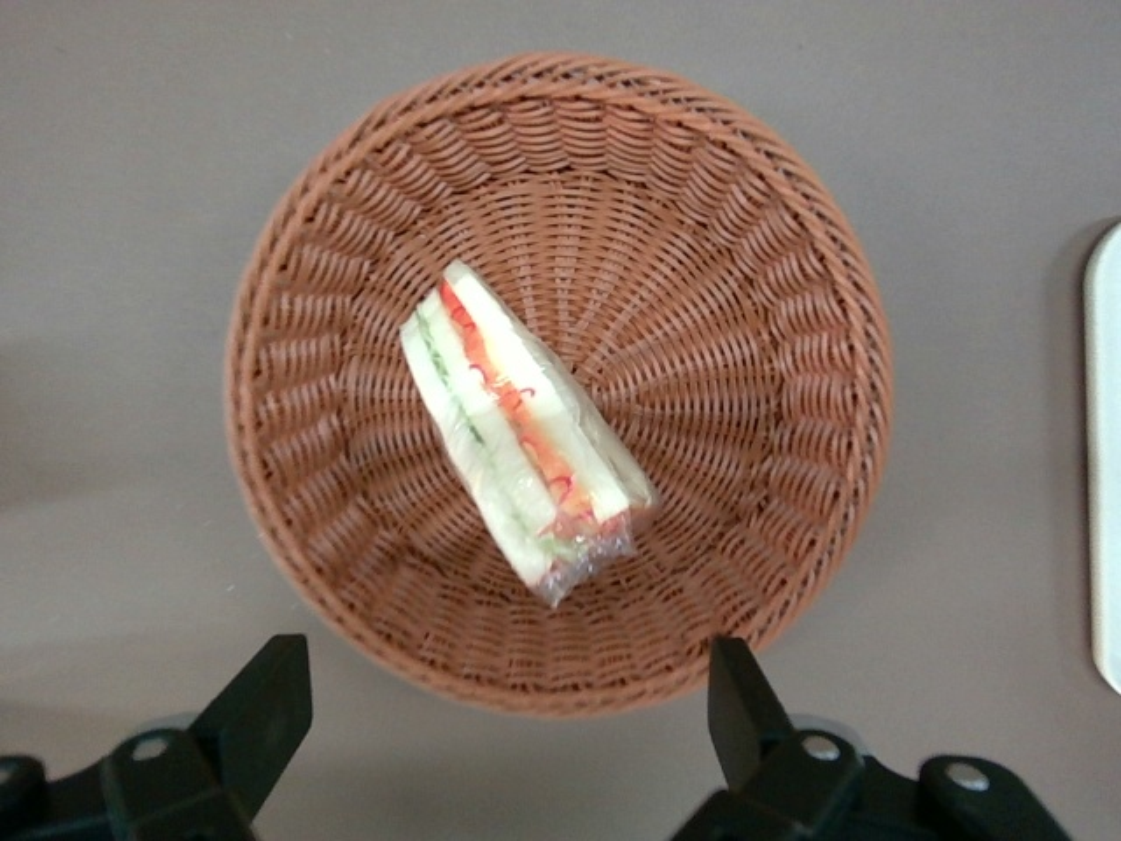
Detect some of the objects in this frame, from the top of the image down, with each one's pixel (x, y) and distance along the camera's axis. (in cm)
- brown wicker basket: [692, 272]; 33.3 cm
- wrapped sandwich: [550, 482]; 25.9 cm

